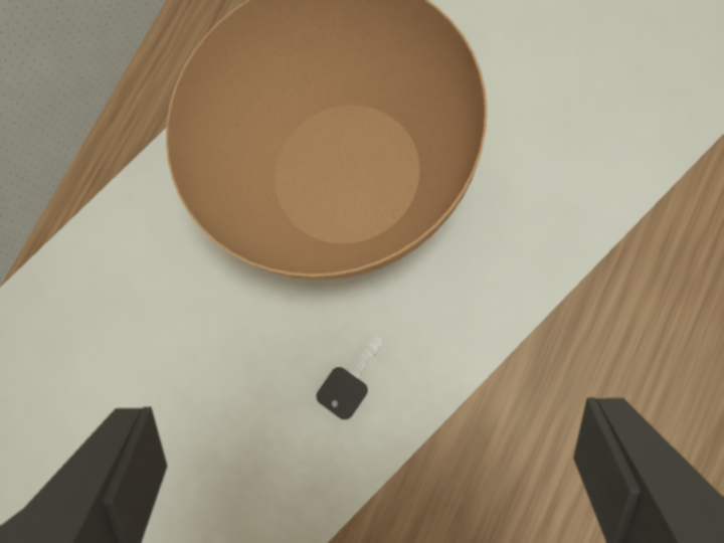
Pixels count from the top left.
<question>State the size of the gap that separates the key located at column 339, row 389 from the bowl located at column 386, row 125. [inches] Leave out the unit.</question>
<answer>1.9</answer>
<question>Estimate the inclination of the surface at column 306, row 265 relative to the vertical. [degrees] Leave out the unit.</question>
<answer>28</answer>
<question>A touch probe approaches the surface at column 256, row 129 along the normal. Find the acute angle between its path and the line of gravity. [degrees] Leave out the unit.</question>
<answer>54</answer>
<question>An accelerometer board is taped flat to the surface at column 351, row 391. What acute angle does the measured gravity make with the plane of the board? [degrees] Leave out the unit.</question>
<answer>90</answer>
